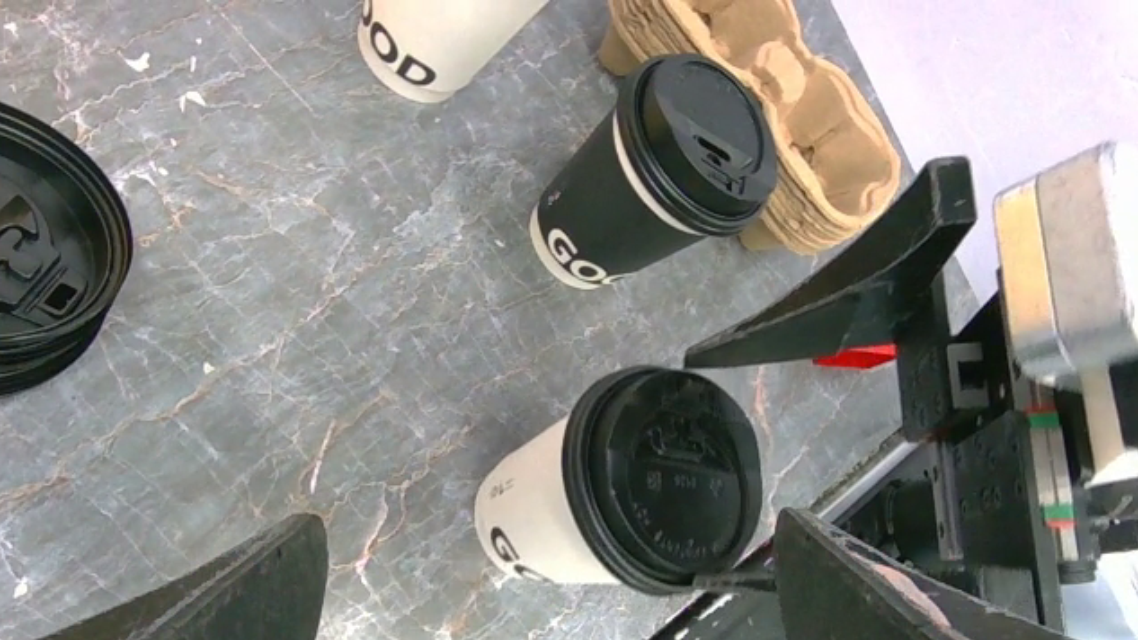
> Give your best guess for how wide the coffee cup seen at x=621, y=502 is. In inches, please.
Around 3in across.
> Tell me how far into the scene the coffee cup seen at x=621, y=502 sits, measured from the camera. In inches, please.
Its depth is about 11in.
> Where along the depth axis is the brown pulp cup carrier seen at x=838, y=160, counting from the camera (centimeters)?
52cm.
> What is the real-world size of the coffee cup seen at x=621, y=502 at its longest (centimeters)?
It comes to about 11cm.
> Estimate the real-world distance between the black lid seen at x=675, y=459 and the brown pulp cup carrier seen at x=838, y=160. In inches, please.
That's roughly 13in.
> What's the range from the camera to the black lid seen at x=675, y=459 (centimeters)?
It's roughly 29cm from the lens.
